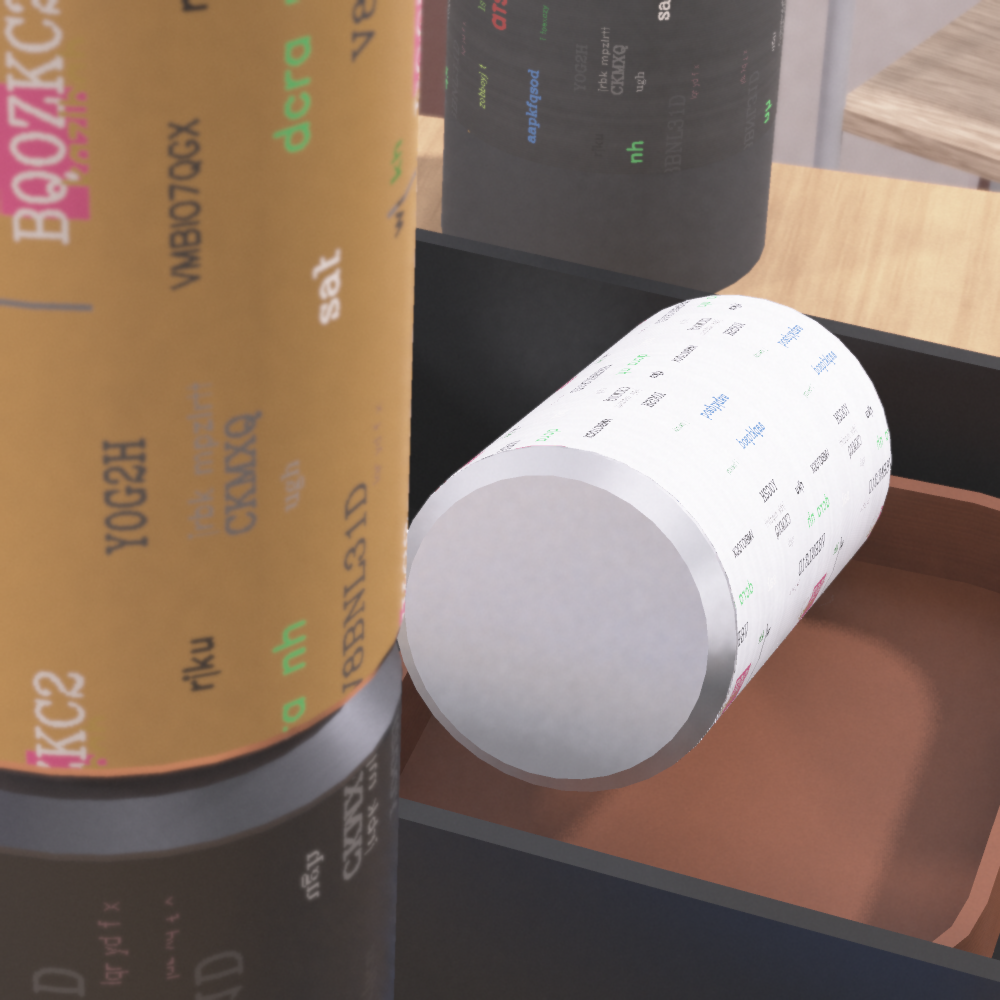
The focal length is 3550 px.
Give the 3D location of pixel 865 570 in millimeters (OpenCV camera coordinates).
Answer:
(78, 15, 762)

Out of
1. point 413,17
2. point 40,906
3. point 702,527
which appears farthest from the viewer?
point 702,527

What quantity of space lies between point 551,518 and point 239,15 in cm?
31.3

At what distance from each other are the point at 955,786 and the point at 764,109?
0.866ft

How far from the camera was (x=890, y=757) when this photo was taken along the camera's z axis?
71.8 centimetres

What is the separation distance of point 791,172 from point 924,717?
301mm

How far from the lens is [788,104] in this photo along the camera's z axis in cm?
269.6

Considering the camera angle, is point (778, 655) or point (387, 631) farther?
point (778, 655)

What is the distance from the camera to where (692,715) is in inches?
25.07

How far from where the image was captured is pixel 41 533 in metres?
0.353

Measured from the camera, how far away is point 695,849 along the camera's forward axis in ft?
2.295

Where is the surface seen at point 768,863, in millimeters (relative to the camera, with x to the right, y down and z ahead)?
(53, 71, 696)

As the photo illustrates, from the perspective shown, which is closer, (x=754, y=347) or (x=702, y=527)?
(x=702, y=527)

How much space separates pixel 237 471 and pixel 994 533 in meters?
0.413

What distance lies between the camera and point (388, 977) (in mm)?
415

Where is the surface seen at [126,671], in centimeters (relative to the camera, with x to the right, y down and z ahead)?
(-3.8, 1.8, 36.3)

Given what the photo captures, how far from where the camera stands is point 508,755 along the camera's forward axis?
0.652 metres

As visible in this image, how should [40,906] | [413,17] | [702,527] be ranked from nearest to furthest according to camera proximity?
[413,17] → [40,906] → [702,527]

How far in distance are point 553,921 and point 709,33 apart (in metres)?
0.330

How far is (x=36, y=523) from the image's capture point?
13.88 inches

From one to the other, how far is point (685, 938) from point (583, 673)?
0.179ft

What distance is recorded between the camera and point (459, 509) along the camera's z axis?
0.640m
